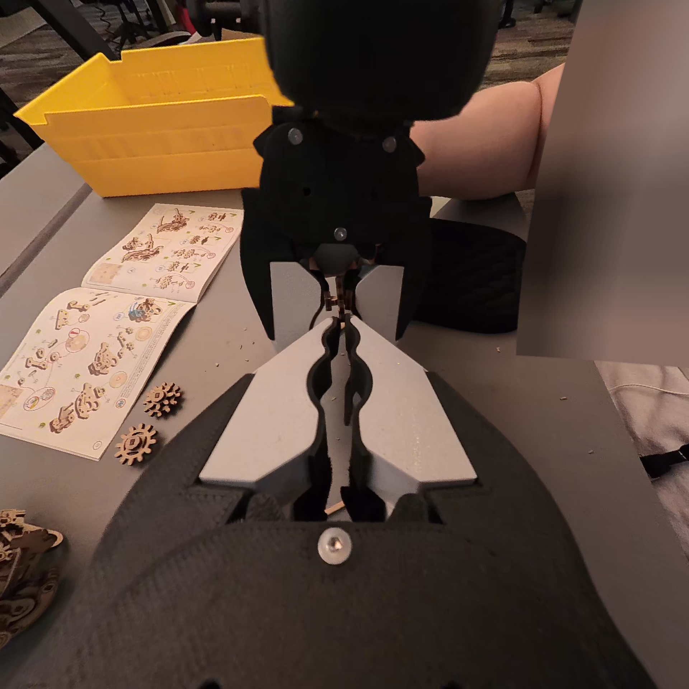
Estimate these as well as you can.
From the viewpoint of this photo, the point at (648, 515) is 18 cm away.
The camera sees the point at (29, 474) at a depth of 21 cm.
The vector from the point at (36, 129) to the point at (342, 443) has a length of 48 cm.
The nearer to the camera, of the point at (82, 316) and the point at (337, 216), is the point at (337, 216).
